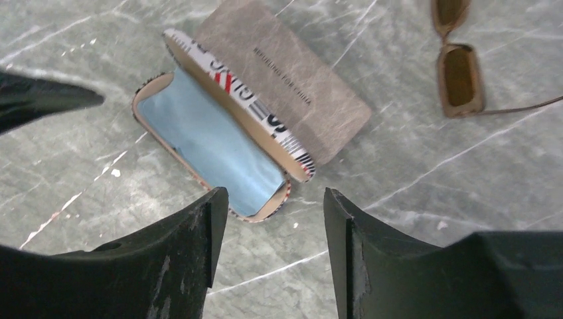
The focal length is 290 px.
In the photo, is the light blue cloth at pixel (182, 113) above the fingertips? Yes.
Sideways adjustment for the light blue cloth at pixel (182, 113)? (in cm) Something like 8.8 cm left.
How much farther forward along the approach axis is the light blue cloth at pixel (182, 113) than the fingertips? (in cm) That'd be 11.6 cm.
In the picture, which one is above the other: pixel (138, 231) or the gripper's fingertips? The gripper's fingertips appear above pixel (138, 231) in the picture.
